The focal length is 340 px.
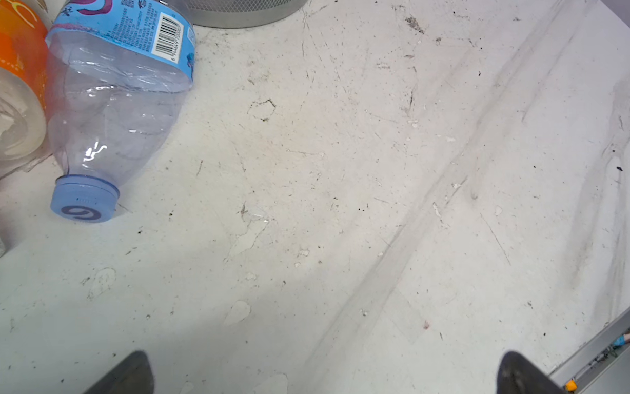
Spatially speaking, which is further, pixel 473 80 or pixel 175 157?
pixel 473 80

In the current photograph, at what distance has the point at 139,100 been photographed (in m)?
0.24

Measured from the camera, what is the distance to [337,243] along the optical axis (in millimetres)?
258

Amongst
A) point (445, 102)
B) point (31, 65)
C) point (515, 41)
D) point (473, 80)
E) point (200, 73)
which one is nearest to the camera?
point (31, 65)

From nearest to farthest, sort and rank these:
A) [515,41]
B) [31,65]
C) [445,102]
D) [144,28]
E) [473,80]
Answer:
[31,65], [144,28], [445,102], [473,80], [515,41]

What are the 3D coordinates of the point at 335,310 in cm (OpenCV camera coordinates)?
(1.4, 7.1, 23.8)

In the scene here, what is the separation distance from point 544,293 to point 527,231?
0.05 metres

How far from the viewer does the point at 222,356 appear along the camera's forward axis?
216 millimetres

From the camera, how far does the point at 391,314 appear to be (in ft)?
0.80

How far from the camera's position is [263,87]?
0.31 meters

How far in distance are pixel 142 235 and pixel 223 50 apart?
0.569 feet

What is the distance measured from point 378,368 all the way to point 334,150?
157mm

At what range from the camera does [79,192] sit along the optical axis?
199 millimetres

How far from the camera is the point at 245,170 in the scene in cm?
27.0

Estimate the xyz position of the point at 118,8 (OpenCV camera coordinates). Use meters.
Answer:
(-0.142, -0.129, 0.251)

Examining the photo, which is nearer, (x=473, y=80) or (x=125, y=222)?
(x=125, y=222)

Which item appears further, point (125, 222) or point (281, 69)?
point (281, 69)

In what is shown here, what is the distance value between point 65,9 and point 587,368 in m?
0.44

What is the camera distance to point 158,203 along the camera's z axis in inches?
9.77

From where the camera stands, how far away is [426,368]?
0.23 meters

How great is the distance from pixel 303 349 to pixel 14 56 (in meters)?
0.23

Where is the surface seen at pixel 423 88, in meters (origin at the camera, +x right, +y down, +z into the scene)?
(0.111, -0.104, 0.342)

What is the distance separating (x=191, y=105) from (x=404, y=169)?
0.18m
